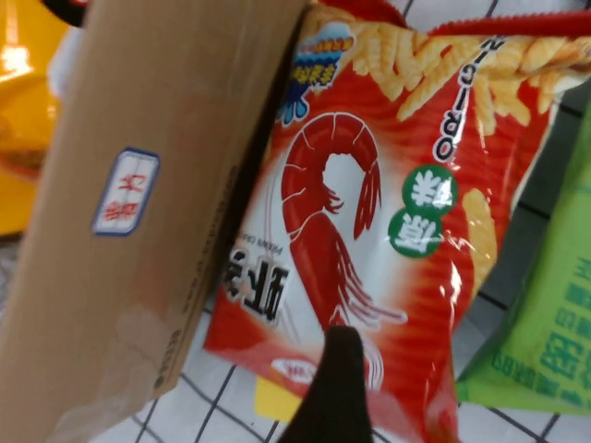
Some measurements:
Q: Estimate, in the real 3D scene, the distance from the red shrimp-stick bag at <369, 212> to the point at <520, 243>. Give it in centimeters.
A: Looks like 9.0 cm.
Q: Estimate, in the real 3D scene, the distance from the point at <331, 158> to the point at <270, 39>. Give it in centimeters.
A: Looks like 8.5 cm.
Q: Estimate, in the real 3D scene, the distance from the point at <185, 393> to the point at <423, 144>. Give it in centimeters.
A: Looks like 23.5 cm.
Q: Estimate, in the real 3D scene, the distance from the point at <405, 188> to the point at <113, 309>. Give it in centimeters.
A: Looks like 14.6 cm.
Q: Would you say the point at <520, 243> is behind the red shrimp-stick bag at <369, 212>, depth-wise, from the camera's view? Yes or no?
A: Yes.
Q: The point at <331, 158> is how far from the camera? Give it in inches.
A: Estimated at 9.7 in.
